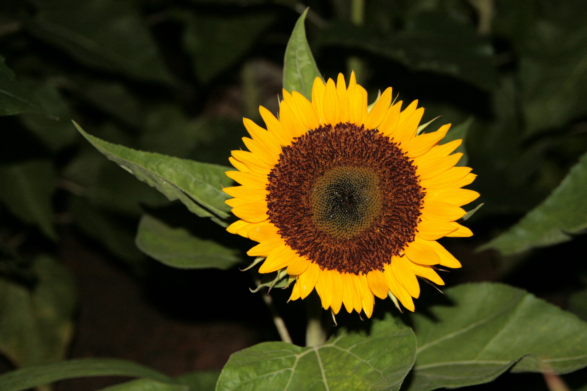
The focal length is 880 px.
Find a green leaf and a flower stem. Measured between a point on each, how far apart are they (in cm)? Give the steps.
Green leaf: at (499, 338), depth: about 56.9 cm
Flower stem: at (314, 322), depth: about 56.6 cm
Offset across the image: about 12.0 cm
Depth offset = 56.9 - 56.6 = 0.3 cm
Straight-line distance = sqrt(offset across the image^2 + depth offset^2) = sqrt(12.0^2 + 0.3^2) = 12.0 cm
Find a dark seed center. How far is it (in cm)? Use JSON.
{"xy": [346, 201], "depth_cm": 52.5}
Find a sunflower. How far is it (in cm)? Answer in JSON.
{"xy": [348, 195], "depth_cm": 52.8}
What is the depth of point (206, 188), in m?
0.550
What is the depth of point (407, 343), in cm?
51.0
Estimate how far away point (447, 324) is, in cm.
59.5
